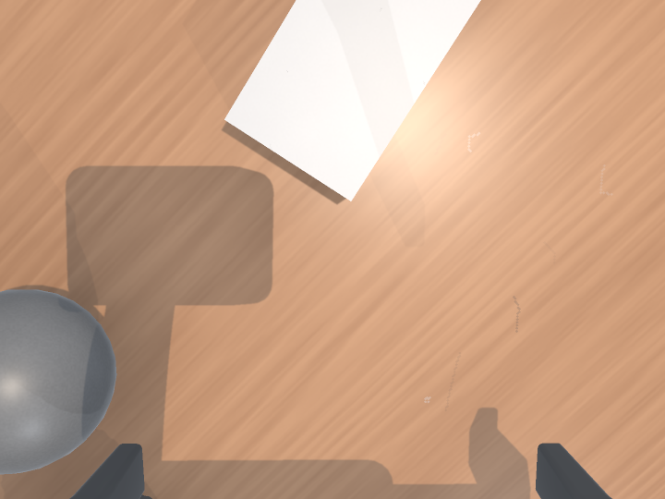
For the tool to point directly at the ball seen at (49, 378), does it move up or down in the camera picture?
up
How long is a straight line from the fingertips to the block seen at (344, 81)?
around 11.0 centimeters
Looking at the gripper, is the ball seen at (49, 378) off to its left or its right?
left
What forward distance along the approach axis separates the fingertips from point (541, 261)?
around 4.9 centimeters
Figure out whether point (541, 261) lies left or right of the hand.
right
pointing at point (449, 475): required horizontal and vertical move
4.1 centimeters right; 3.0 centimeters down
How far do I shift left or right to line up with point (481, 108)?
4.8 centimeters right
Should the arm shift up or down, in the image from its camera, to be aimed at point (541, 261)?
up
